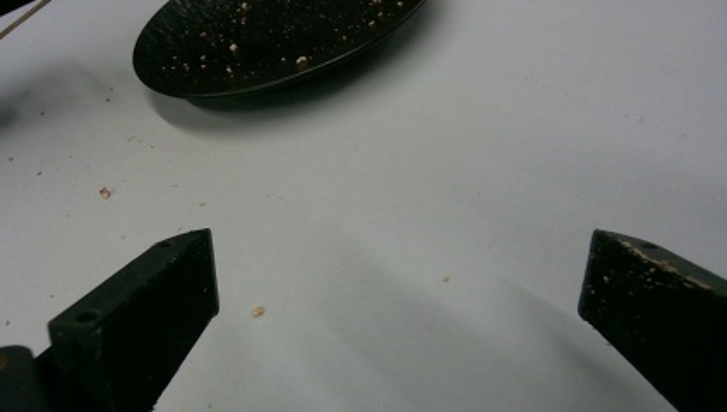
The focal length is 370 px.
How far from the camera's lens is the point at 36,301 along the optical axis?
163mm

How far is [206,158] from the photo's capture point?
19.6 centimetres

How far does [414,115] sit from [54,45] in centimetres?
37.9

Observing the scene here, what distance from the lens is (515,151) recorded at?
153mm

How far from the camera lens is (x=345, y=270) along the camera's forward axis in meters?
0.138

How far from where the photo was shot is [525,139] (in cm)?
15.5

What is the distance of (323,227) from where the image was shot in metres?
0.152

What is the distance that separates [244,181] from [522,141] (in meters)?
0.127

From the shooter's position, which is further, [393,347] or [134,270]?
[393,347]

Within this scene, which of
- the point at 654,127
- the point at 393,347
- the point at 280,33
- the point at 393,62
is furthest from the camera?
the point at 280,33

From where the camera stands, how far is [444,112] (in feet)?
0.578

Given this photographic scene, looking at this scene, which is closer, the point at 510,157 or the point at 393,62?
the point at 510,157

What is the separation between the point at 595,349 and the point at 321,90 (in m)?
0.174

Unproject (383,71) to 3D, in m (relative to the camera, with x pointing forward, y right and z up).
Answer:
(0.207, 0.011, 0.075)

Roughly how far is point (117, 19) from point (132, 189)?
255mm

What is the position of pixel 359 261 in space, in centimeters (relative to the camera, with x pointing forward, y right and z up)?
(13.9, -0.1, -2.1)

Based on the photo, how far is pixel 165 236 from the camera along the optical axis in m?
0.169
